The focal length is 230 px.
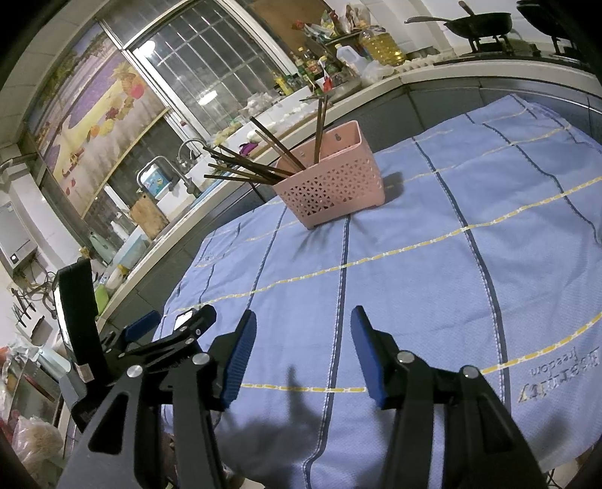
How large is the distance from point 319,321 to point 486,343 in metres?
0.185

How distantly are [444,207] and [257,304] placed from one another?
1.000 feet

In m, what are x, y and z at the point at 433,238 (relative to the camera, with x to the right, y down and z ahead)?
(0.153, -0.022, 0.242)

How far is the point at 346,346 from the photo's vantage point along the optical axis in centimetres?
22.4

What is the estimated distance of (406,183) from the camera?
13.33 inches

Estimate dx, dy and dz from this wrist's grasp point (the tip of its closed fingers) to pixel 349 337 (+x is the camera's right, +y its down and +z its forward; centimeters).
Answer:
(4.7, 4.8, 9.9)

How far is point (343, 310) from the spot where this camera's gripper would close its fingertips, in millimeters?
137

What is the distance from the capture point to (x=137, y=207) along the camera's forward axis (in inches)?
45.72

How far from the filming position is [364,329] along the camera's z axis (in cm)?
10.1

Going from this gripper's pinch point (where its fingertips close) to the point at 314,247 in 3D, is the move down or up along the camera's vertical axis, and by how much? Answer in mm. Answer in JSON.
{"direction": "up", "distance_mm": 52}

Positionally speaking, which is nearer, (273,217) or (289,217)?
(289,217)

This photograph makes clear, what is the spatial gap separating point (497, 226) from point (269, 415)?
33.2 centimetres

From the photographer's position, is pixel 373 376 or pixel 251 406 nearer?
pixel 373 376

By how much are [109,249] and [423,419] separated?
6.286 feet

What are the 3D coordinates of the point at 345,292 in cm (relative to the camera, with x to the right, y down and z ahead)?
(5.1, 4.2, 27.1)

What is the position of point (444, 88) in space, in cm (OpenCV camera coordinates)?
(48.0, -57.4, 51.6)

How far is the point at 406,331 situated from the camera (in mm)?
195

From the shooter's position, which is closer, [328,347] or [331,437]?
[331,437]

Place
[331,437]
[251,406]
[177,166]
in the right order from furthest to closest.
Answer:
1. [177,166]
2. [251,406]
3. [331,437]

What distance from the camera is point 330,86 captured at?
975 mm

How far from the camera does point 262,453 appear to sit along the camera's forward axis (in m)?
0.178

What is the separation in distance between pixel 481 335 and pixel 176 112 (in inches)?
62.75

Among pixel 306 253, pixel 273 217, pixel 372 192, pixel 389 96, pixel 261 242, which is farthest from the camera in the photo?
pixel 389 96

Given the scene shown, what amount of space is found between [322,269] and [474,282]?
0.653ft

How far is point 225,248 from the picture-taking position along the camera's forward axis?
0.572 meters

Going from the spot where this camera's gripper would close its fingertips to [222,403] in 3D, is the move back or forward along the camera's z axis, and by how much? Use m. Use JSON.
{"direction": "back", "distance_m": 0.066}

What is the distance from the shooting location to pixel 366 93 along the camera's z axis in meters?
0.689
